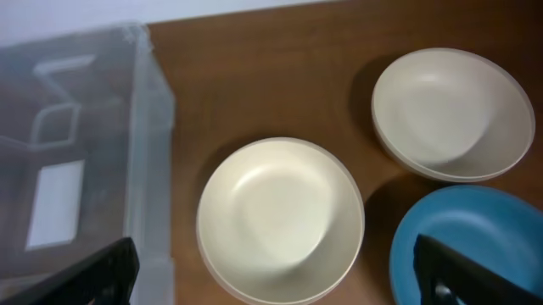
**Question:** I need the approach-axis distance from the fingertips to the white bowl at (280,223). Answer in centimetres.
**Answer:** I'd say 23.0 cm.

**Question:** how far are the fingertips from the light blue dish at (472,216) in centimetres?
**Answer:** Distance is 36.6 cm.

**Question:** Give me the side offset to the white bowl at (280,223), measured from the fingertips. Answer in centimetres.
**Answer:** Roughly 1.4 cm right.

